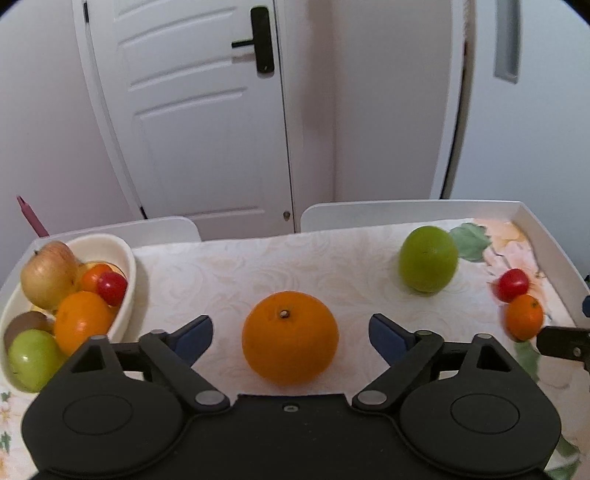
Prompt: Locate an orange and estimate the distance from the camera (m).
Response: (290, 338), 0.149 m

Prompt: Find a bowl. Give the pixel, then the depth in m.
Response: (125, 259), 0.230 m

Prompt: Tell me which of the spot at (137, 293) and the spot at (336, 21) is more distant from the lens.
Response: spot at (336, 21)

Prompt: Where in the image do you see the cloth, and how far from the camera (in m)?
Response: (258, 266), 0.249 m

